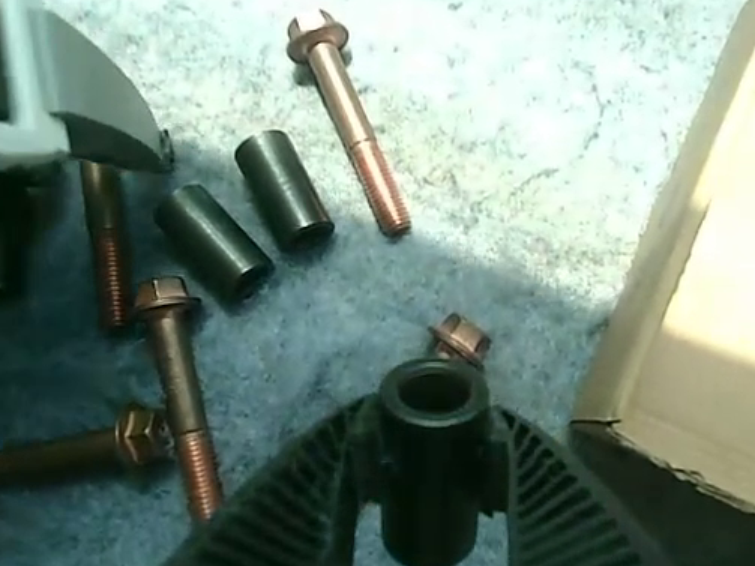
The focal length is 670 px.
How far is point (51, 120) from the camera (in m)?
0.143
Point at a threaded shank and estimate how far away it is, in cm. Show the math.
Position in the image: (388, 206)
Endpoints: (361, 141), (400, 235)
Size in the image = sqrt((400 - 361)^2 + (235 - 141)^2) = 102 px
Real size: about 3.2 cm
Depth = focal length * real size / size in the image = 670 * 3.2 / 102 = 21.0 cm
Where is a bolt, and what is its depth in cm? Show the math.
Position in the image: (318, 38)
Endpoints: (302, 14), (407, 213)
Size in the image = sqrt((407 - 302)^2 + (213 - 14)^2) = 225 px
Real size: about 6.9 cm
Depth = focal length * real size / size in the image = 670 * 6.9 / 225 = 20.5 cm
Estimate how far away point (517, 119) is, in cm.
22.1
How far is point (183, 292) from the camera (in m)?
0.198
